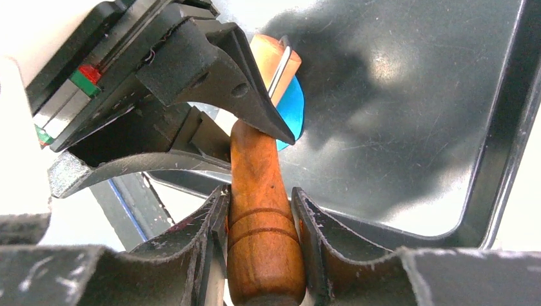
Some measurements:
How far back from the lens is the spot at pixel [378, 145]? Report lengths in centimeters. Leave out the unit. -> 21.8
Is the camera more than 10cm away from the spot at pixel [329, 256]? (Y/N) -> N
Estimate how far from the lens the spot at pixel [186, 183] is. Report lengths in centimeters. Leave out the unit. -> 31.1
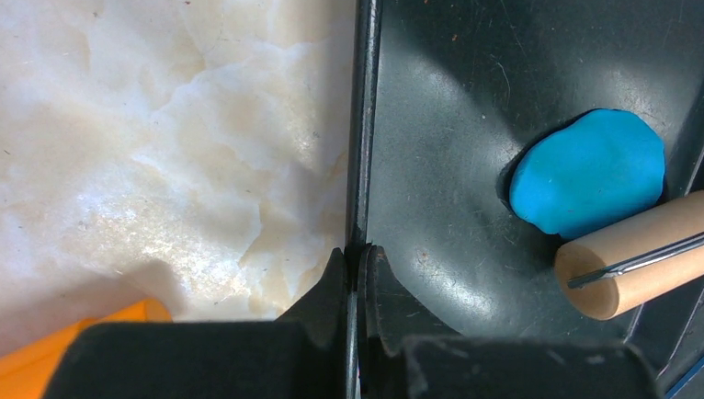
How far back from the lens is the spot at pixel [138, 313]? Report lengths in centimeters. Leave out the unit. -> 13.2
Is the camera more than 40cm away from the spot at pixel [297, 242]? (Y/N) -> N
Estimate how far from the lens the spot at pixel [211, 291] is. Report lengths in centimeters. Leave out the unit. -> 15.6
